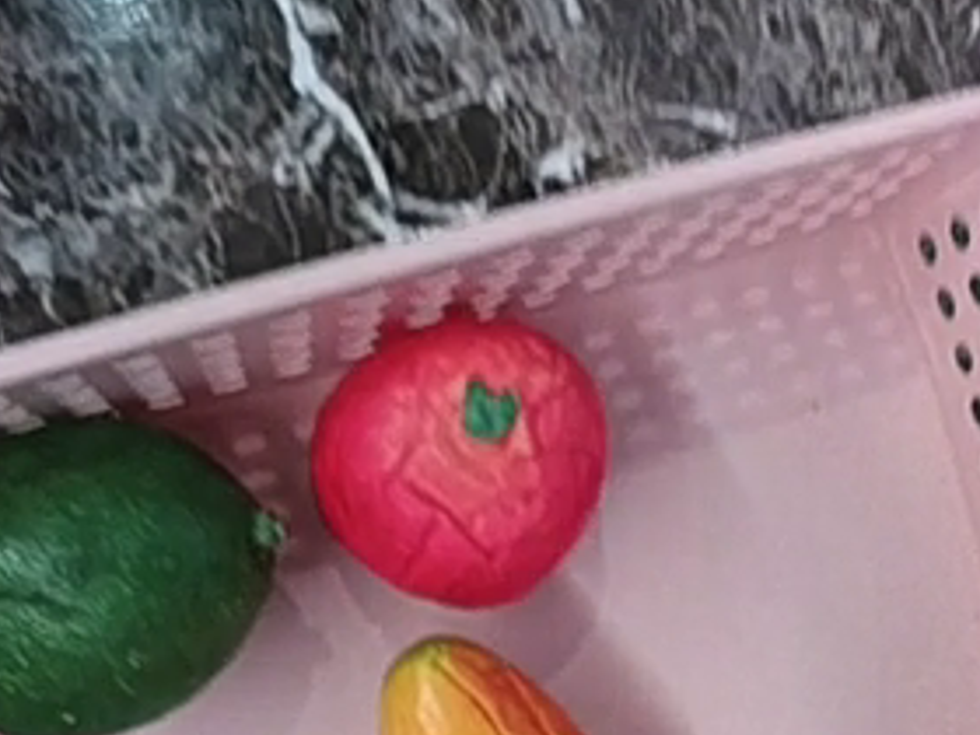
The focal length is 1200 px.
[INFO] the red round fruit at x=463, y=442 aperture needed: 59 mm
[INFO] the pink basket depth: 281 mm
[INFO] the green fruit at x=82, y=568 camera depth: 215 mm
